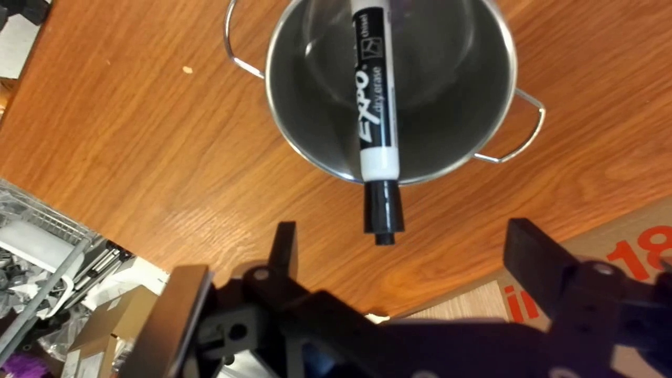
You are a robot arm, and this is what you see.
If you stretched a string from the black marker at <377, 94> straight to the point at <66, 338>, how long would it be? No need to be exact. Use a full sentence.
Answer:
Taking depth into account, the black marker at <377, 94> and the point at <66, 338> are 1987 mm apart.
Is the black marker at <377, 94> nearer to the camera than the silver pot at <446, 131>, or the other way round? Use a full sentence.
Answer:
Depth-wise, of the silver pot at <446, 131> and the black marker at <377, 94>, the nearer is the black marker.
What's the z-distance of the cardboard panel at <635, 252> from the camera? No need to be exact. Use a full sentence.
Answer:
The cardboard panel at <635, 252> has a depth from the camera of 248 mm.
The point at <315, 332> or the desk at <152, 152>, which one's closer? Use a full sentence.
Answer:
Comparing the desk at <152, 152> and the point at <315, 332>, the smaller distance from the camera belongs to the point at <315, 332>.
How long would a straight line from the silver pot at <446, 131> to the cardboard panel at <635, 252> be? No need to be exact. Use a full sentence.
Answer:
The distance of the silver pot at <446, 131> from the cardboard panel at <635, 252> is about 166 mm.
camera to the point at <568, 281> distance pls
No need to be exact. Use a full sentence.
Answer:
In this image, the depth of the point at <568, 281> is roughly 124 mm.
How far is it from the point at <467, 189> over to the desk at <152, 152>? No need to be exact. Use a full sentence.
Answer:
Measured in 3D, the distance from the point at <467, 189> to the desk at <152, 152> is 220 mm.
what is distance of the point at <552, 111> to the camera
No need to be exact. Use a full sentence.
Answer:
From the lens, the point at <552, 111> is about 220 mm away.
